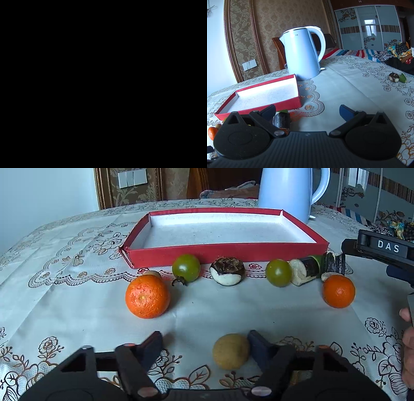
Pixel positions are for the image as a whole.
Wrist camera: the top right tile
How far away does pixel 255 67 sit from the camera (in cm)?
103.0

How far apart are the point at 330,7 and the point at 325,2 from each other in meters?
0.37

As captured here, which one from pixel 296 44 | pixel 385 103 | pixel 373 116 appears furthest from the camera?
pixel 296 44

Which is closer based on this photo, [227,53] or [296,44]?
[296,44]

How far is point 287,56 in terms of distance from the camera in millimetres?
424

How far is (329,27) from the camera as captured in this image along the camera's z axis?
2.38 metres

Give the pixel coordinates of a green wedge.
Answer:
[402,78]

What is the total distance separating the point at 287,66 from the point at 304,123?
1.041 ft

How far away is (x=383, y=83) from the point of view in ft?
0.80

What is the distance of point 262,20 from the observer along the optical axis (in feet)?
3.37

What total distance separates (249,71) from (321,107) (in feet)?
3.41

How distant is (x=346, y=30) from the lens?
293.4 cm

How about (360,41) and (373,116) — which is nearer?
(373,116)

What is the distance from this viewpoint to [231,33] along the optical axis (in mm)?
714

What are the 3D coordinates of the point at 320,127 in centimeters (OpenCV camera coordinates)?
(2.6, 8.8, 16.9)

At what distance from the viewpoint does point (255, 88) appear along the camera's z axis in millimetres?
387

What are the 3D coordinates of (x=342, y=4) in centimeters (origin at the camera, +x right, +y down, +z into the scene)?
(127.8, -277.1, 247.6)

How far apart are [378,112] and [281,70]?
66.0 centimetres
